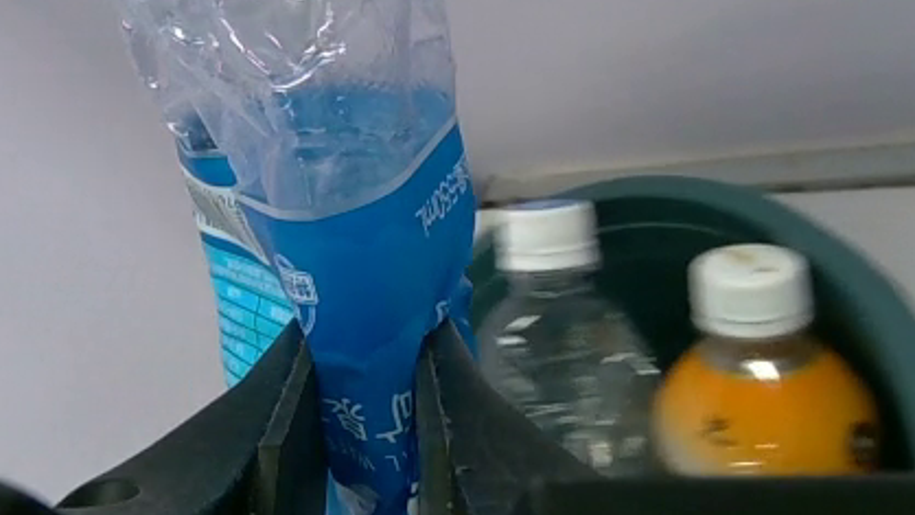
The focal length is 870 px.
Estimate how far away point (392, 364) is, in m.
0.119
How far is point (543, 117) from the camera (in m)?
0.620
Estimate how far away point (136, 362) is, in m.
0.579
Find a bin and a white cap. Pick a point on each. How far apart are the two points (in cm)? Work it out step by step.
Bin: pixel (657, 222), depth ≈ 30.0 cm
White cap: pixel (749, 290), depth ≈ 24.5 cm
Offset across the image ≈ 2.2 cm
Depth offset = 30.0 - 24.5 = 5.5 cm
Distance = √(offset across the image² + depth offset²) = √(2.2² + 5.5²) = 5.9 cm
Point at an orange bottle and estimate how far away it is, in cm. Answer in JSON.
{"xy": [760, 399], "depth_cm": 24.3}
